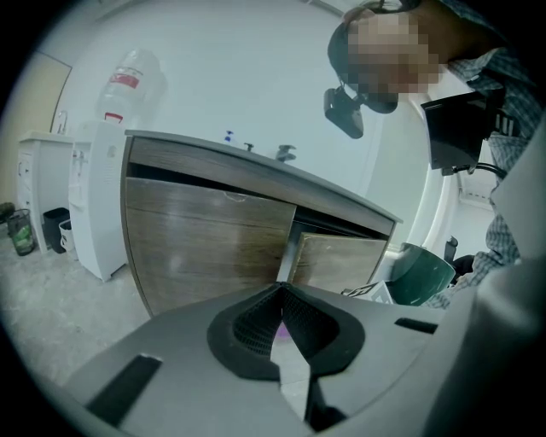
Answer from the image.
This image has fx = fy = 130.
What's the camera depth reading for the faucet @ <286, 154>? A rough figure will do. roughly 0.54 m
